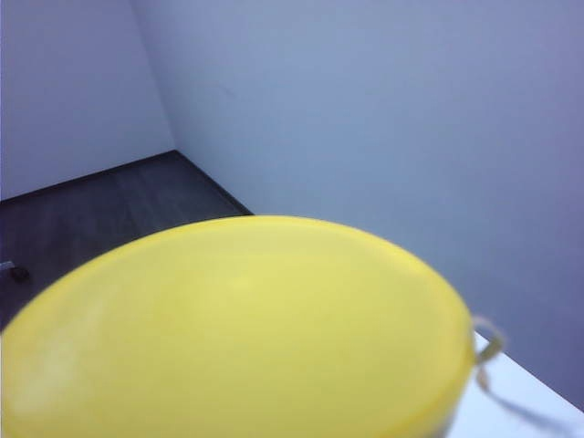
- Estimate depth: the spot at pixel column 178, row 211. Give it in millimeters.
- 1942 mm
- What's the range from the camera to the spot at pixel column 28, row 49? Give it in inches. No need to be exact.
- 83 in
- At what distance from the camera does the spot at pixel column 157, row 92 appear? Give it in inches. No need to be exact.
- 97 in
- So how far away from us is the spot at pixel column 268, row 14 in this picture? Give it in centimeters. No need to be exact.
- 107 cm
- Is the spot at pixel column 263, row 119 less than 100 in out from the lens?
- Yes
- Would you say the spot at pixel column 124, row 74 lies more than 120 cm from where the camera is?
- Yes
